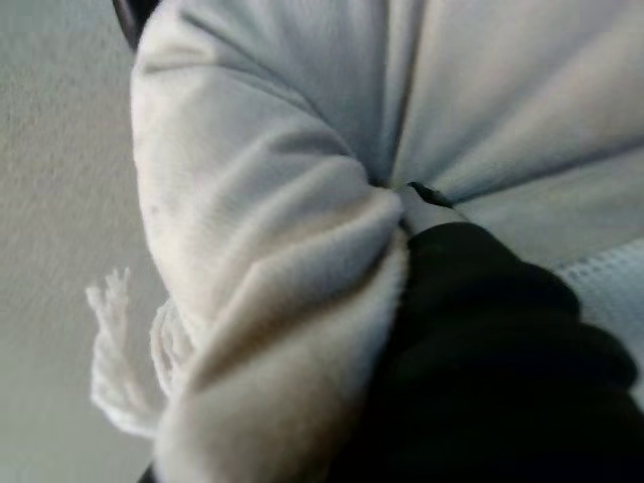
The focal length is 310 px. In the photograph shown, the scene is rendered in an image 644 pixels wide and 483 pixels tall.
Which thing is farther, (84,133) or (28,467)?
(28,467)

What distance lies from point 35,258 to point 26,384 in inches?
8.76

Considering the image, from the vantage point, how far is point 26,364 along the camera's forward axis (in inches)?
17.46

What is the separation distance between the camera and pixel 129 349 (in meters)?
0.461

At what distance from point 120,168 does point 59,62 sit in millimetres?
112

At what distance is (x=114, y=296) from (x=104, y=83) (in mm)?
262

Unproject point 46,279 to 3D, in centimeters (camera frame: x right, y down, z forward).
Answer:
(-35.1, 4.2, 39.8)

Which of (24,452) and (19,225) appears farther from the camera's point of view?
(24,452)

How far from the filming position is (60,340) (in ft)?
1.429

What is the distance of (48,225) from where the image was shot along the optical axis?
1.219 feet

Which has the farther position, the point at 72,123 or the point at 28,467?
the point at 28,467

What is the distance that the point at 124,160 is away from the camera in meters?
0.355

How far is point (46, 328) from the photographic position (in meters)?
0.425

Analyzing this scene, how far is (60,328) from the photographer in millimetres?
428

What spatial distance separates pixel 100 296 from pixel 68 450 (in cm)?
32.8

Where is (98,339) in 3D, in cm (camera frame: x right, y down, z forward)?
(-31.4, 13.2, 43.9)

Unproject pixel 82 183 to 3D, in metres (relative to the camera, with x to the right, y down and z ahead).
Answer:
(-0.275, -0.073, 0.358)

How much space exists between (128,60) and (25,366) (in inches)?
17.69

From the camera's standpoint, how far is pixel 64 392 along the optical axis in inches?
18.65

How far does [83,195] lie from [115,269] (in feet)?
0.325

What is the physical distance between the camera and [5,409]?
469 mm
